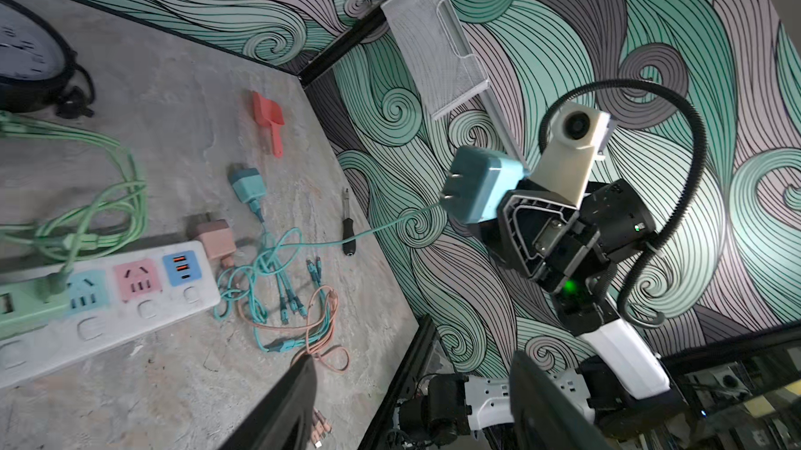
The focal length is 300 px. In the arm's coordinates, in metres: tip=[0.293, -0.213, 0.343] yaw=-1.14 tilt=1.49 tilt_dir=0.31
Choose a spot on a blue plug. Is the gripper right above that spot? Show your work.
Blue plug: pixel (485, 189)
Where the gripper would land: below the picture
Error right in the picture ≈ 0.030 m
Error up in the picture ≈ 0.099 m
Picture right, in the arm's axes = (cos(yaw), sin(yaw)) = (cos(-1.14), sin(-1.14)) = (0.418, -0.909)
Picture up, in the arm's axes = (-sin(yaw), cos(yaw)) = (0.909, 0.418)
Move = error right × picture right + error up × picture up = 0.030 × (0.418, -0.909) + 0.099 × (0.909, 0.418) = (0.103, 0.014) m
Target = tip + move = (0.293, -0.213) + (0.103, 0.014) = (0.396, -0.199) m
Distance to move = √(0.103² + 0.014²) = 0.104 m
Lined up (within 0.02 m)? 0.104 ≥ 0.02, so no
